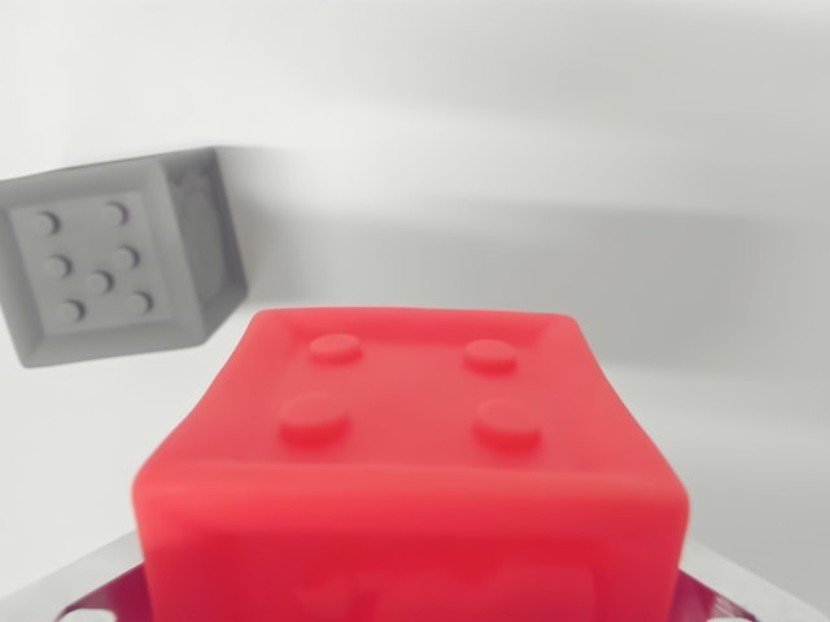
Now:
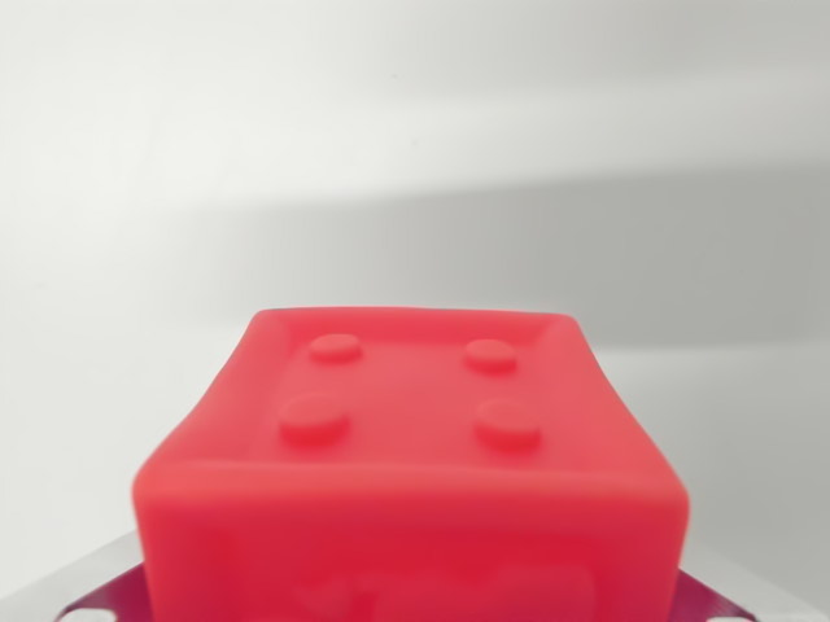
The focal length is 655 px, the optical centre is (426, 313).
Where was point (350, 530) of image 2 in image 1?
moved
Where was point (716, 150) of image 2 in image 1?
out of view
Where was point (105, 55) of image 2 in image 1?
[657, 127]
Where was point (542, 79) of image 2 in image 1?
out of view
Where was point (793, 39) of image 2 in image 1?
out of view
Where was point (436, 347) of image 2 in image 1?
moved
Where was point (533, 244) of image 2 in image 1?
out of view
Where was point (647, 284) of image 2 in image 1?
out of view
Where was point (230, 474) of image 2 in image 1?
on the gripper
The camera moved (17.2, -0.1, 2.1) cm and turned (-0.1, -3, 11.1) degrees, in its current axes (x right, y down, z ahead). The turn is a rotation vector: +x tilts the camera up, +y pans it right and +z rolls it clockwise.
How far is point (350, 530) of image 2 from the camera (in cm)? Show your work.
Match in image 1: it moved, so can't triangulate
Depth ≈ 6.8 cm
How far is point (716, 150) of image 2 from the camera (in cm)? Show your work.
Match in image 1: out of view, so can't triangulate
Depth ≈ 20.6 cm
